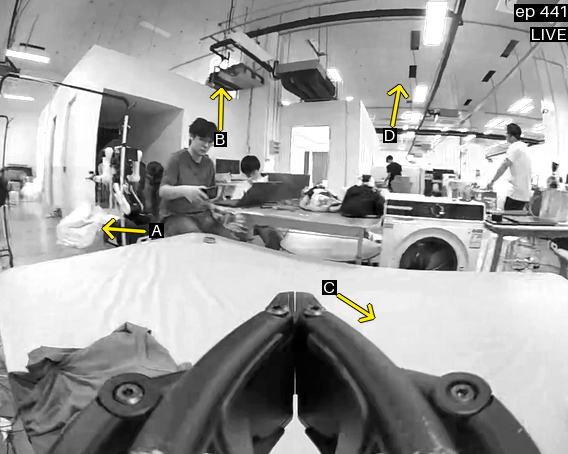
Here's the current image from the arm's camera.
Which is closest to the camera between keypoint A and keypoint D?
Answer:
keypoint A
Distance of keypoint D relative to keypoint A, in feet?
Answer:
30.5
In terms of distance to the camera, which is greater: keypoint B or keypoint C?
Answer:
keypoint B
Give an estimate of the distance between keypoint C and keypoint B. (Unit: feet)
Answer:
22.3
